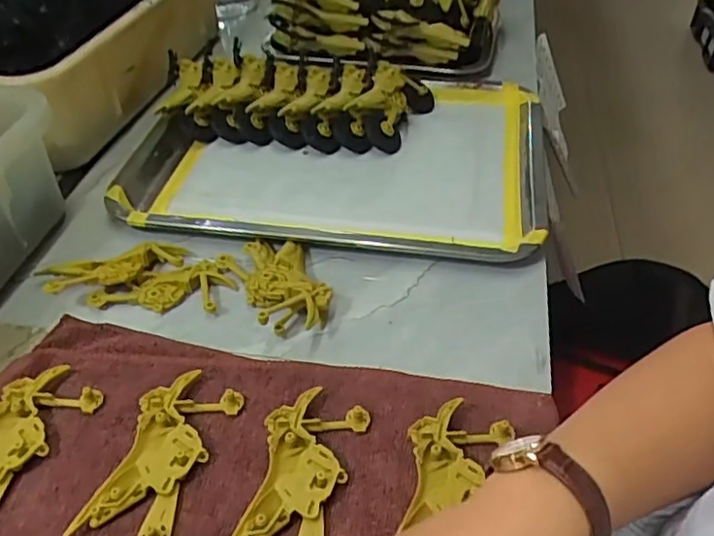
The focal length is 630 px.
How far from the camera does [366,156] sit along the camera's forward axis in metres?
0.56

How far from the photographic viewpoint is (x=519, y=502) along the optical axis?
0.841 feet

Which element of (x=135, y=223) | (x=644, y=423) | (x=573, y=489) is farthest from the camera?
(x=135, y=223)

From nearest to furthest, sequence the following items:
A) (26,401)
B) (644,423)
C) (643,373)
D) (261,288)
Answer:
(644,423)
(643,373)
(26,401)
(261,288)

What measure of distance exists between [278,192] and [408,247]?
0.13 meters

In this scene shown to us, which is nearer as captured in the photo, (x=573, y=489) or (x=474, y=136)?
(x=573, y=489)

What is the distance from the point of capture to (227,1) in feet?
2.46

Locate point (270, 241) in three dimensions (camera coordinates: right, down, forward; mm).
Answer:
(-66, -20, 481)

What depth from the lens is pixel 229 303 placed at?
444 mm

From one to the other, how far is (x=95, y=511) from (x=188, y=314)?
148 millimetres

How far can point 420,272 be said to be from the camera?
0.47m

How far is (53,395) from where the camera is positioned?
1.229 ft

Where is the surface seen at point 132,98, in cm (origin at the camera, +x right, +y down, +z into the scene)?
(-20.8, -15.7, 58.7)

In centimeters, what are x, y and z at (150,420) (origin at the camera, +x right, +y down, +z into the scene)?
(-11.8, 8.7, 36.1)

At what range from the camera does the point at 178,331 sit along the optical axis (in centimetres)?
42.6

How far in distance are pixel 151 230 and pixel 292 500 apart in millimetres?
254

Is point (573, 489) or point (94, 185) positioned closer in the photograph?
point (573, 489)

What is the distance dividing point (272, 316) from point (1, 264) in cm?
20.1

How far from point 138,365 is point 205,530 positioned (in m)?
0.12

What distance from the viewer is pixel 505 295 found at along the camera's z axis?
447mm

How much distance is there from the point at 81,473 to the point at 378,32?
0.47 m

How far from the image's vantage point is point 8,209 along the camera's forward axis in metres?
0.44
